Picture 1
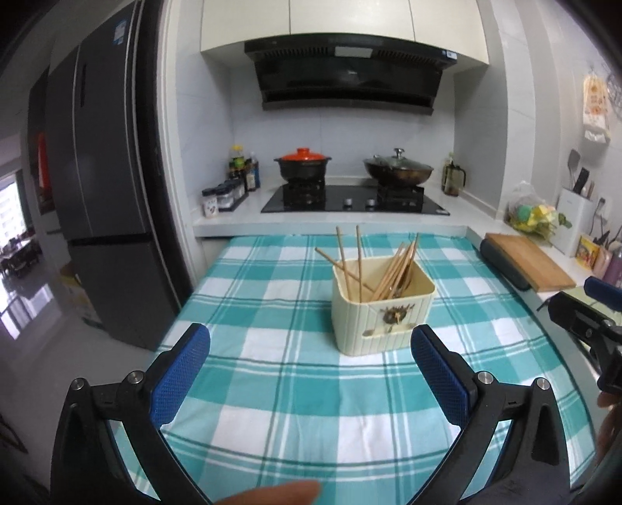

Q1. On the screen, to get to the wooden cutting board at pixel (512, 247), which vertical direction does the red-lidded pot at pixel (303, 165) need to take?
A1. down

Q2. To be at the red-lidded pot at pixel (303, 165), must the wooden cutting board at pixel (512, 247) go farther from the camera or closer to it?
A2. farther

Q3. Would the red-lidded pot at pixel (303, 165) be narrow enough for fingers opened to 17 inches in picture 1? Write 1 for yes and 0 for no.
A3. 1

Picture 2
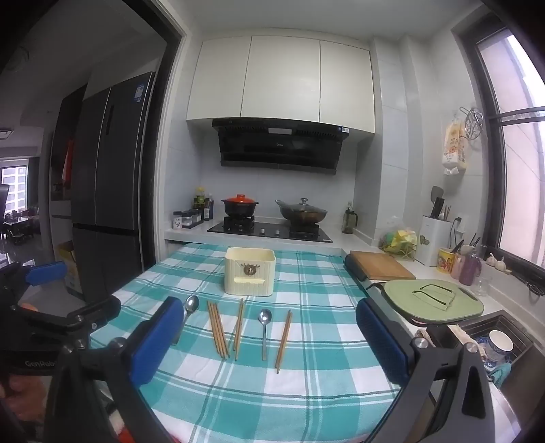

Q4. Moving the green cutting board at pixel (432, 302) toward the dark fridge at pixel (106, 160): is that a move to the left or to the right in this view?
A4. left

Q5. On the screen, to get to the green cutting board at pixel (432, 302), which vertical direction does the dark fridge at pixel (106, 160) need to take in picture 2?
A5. down

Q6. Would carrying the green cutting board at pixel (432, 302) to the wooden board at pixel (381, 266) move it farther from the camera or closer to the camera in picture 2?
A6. farther

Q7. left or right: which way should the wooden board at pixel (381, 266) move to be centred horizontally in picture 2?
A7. left

